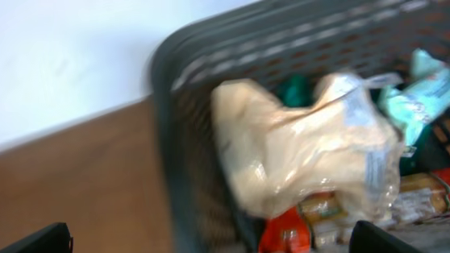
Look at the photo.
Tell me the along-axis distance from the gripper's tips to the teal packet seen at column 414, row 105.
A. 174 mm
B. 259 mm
B
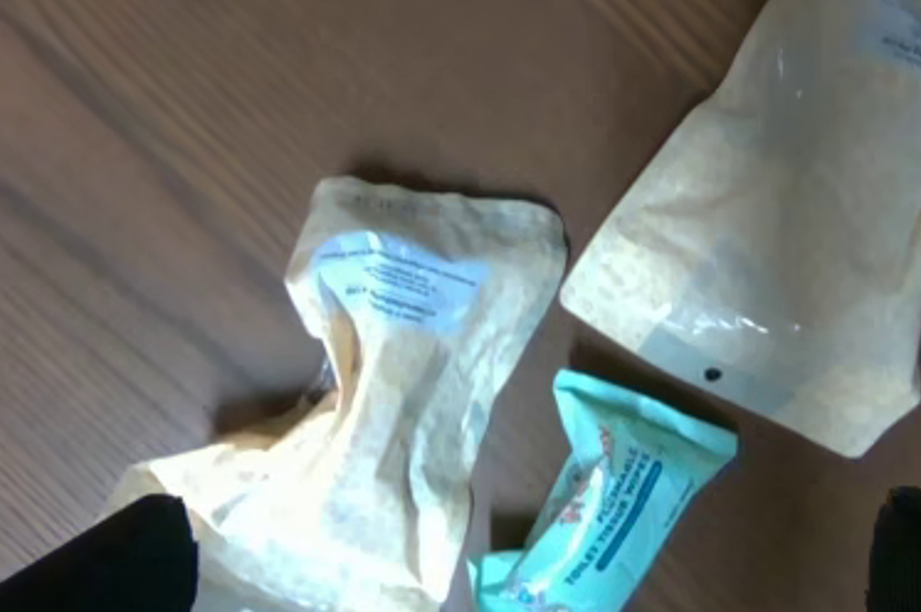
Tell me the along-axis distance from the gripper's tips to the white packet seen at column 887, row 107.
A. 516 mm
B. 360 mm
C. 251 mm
C
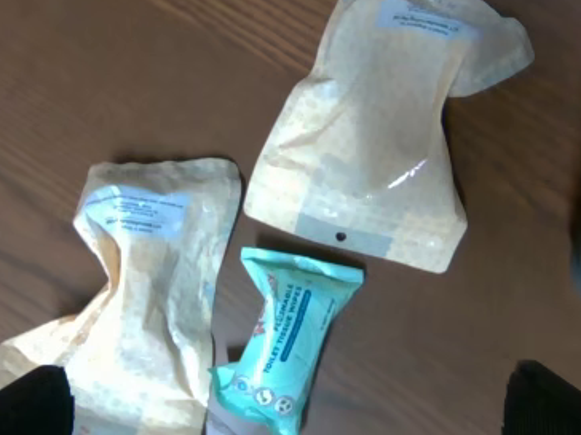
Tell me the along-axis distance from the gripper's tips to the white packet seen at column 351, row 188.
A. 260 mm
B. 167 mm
A
